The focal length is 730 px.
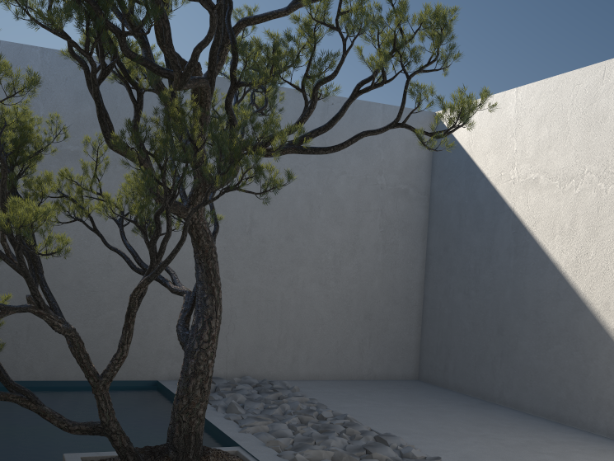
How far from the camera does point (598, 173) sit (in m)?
5.49

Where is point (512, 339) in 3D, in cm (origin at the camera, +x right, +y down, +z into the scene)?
(175, 93, 619)

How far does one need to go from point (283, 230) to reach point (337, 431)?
2.55 meters

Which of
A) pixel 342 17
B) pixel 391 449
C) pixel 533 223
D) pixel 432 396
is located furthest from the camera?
pixel 432 396

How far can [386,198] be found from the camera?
7.34 metres

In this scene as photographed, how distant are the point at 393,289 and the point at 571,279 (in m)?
2.08

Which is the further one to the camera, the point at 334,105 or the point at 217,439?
the point at 334,105

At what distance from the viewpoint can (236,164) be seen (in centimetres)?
281

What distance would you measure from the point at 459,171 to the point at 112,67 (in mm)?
4792

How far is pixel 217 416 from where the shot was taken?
5.04 metres

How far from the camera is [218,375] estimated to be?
660 centimetres

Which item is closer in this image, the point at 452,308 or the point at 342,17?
the point at 342,17

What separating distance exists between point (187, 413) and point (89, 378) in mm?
486

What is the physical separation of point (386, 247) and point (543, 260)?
179cm

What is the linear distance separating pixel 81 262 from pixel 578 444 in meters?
4.13

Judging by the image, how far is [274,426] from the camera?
187 inches

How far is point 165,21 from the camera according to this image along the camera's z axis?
2597 mm

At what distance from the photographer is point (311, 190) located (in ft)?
23.0

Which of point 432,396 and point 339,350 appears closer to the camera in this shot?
point 432,396

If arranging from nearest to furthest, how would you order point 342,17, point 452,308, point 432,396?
point 342,17, point 432,396, point 452,308

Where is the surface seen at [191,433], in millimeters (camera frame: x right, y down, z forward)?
(-553, 971, 3434)

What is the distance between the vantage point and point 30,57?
6026 millimetres

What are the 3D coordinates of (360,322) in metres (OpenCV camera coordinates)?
(0.53, 0.91, 7.20)
